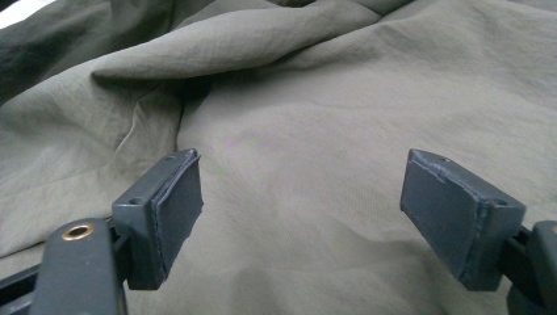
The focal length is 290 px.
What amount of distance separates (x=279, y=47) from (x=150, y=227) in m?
0.175

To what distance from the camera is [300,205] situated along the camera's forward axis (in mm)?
143

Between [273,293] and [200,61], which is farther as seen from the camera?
[200,61]

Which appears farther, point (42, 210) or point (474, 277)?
point (42, 210)

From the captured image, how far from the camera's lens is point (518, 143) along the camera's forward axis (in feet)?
0.486

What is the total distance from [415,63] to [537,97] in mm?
72

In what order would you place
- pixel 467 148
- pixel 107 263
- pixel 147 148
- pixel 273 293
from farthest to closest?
1. pixel 147 148
2. pixel 467 148
3. pixel 273 293
4. pixel 107 263

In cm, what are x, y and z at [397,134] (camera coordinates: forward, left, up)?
(16.2, -6.8, 1.3)

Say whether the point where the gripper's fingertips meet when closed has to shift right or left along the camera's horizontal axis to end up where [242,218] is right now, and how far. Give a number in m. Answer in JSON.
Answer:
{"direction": "left", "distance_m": 0.027}

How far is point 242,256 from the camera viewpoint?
131 millimetres

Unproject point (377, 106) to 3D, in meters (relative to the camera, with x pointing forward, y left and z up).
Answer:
(0.178, -0.062, 0.031)

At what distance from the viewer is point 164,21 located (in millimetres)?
285

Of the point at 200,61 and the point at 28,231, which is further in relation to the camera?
the point at 200,61

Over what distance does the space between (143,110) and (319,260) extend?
159 millimetres

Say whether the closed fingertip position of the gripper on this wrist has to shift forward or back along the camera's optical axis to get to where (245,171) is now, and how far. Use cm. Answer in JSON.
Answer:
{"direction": "forward", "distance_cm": 4.8}

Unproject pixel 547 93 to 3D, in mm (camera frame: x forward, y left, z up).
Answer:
(167, -158, 37)

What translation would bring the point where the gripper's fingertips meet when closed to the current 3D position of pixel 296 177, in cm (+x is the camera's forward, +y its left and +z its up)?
(4.1, -0.1, -0.5)

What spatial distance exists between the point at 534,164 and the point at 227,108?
174mm

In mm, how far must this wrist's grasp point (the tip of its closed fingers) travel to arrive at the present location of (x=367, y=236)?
46

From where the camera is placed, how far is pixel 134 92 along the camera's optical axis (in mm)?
203

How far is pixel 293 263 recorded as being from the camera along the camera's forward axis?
0.126 meters

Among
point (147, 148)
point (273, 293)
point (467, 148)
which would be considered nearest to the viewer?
point (273, 293)

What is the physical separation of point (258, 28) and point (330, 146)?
105mm

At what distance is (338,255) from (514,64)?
176mm

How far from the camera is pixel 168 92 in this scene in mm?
214

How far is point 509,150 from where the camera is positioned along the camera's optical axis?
14.6 centimetres

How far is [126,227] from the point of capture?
0.221ft
